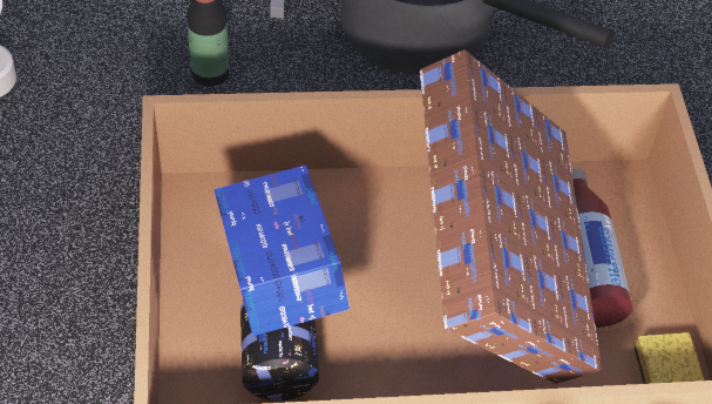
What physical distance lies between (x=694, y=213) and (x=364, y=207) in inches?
14.53

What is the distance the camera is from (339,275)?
1.23m

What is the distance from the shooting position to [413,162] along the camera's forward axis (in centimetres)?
150.9

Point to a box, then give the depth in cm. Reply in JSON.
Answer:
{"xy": [506, 223], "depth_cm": 116.6}

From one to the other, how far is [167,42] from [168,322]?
1.383 feet

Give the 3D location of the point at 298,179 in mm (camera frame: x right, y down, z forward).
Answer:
(-59, -23, 1319)

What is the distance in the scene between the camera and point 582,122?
1.48 metres

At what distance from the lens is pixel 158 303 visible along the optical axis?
1.36 meters

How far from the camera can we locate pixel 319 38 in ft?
5.40

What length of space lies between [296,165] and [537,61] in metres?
0.36

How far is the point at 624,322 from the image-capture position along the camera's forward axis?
54.61 inches

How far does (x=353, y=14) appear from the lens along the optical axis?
1593 mm

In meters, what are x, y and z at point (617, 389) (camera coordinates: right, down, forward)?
(0.246, 0.176, 1.197)

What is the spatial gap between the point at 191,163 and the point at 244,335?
270 mm

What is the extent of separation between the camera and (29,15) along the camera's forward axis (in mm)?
1645
